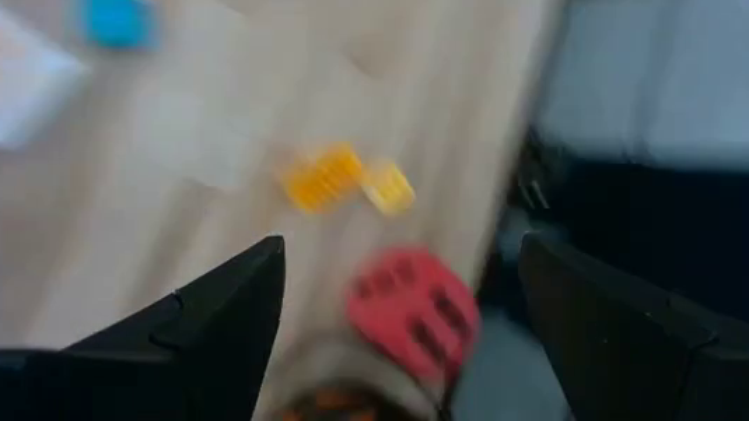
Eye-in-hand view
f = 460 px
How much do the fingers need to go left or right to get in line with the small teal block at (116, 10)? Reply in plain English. For the small teal block at (116, 10): 166 mm to the left.
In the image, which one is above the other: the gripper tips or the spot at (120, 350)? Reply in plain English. In the image, the gripper tips are above the spot at (120, 350).
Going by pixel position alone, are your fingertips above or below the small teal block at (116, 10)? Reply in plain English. The fingertips appear below the small teal block at (116, 10) in the picture.
